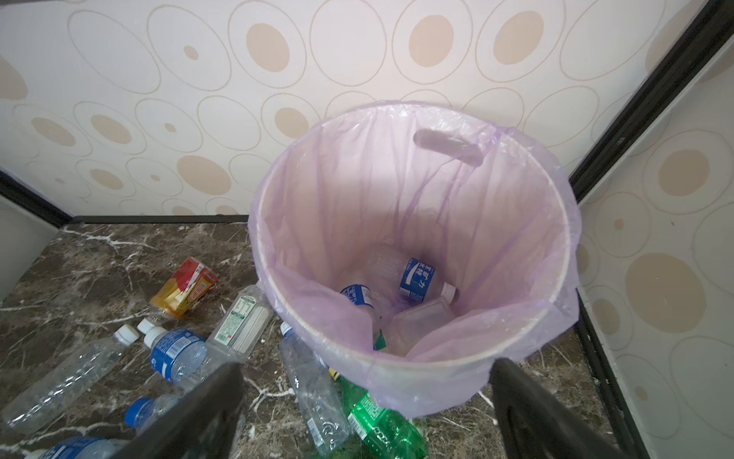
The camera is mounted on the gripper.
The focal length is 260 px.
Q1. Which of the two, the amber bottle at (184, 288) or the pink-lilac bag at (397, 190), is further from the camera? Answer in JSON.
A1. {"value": "amber bottle"}

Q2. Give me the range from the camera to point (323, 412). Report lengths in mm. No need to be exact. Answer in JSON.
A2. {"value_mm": 350}

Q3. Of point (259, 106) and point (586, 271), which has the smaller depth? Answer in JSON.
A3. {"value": "point (259, 106)"}

